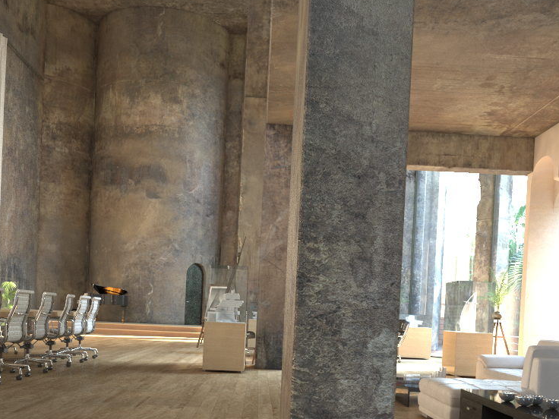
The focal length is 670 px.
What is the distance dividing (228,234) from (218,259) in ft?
3.64

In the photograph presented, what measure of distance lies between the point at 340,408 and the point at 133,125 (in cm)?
2286

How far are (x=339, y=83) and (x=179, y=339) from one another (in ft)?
56.1

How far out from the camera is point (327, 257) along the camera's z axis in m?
2.84

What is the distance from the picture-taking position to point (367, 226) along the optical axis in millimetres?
2866

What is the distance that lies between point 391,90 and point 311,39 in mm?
400

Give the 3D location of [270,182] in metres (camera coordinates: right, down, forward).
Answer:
(-0.15, -0.41, 10.72)

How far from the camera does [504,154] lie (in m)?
10.9

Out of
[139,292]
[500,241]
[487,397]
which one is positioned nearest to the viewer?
[487,397]

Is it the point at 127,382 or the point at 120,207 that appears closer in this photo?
the point at 127,382

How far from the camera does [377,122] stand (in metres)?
2.93

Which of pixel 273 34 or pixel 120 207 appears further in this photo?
pixel 120 207

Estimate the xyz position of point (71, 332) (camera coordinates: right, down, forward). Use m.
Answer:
(-3.13, 1.84, 9.85)

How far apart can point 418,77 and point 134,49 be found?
60.0ft

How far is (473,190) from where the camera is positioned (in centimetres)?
4279

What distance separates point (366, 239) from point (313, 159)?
0.40 meters

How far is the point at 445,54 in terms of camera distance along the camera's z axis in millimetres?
7853

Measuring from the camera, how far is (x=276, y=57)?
8.16 meters

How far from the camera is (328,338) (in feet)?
9.15

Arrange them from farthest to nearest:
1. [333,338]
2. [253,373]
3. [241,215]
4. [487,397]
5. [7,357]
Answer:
[241,215]
[7,357]
[253,373]
[487,397]
[333,338]

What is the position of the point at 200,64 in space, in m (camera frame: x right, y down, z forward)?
(-2.88, -5.17, 25.48)

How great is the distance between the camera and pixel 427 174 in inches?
1919

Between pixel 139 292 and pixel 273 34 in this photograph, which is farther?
pixel 139 292
